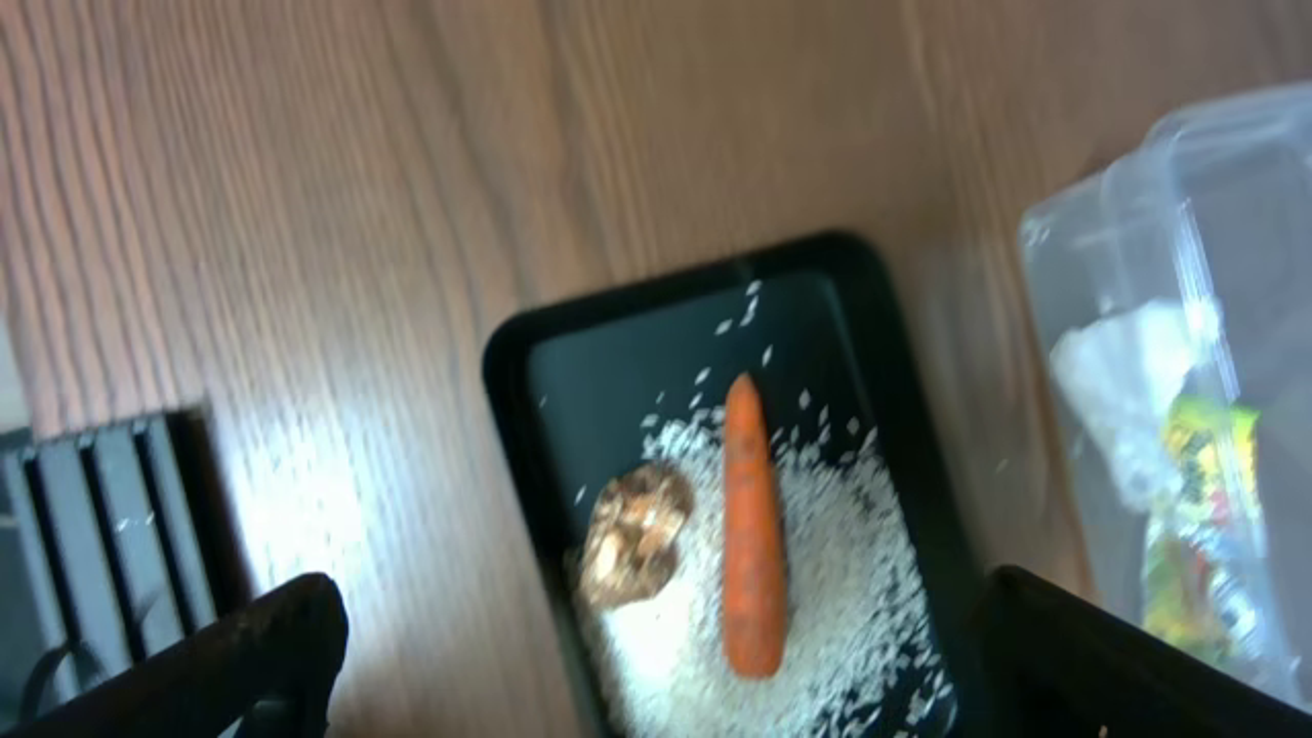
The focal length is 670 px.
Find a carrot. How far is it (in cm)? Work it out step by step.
Location: (753, 616)
Opposite edges: (754, 388), (754, 677)
Size in the image = 677 − 388 = 289 px
True size ≈ 13.0 cm
Distance from the camera = focal length × true size / size in the image = 670 × 13.0 / 289 = 30.1 cm
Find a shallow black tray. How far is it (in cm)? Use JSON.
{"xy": [589, 355], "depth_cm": 31.6}
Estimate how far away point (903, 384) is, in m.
0.318
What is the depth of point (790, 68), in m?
0.344
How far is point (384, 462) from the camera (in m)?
0.301
